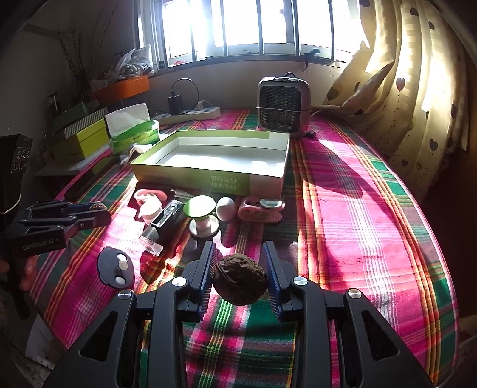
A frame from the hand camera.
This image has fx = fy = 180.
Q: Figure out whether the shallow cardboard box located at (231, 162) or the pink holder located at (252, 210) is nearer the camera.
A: the pink holder
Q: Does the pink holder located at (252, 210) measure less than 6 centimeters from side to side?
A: yes
